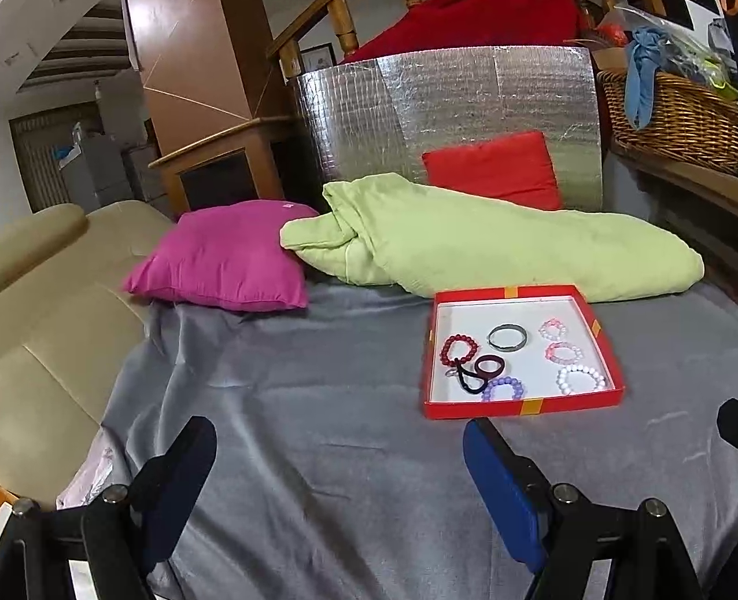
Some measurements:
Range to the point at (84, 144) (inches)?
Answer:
109.2 in
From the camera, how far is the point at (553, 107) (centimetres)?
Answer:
91.4 cm
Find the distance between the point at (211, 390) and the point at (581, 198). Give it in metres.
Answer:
1.216 m
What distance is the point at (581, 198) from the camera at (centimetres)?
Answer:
102.4 cm
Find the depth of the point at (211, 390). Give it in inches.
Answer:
22.0 in
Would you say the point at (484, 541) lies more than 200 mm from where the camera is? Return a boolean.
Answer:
true
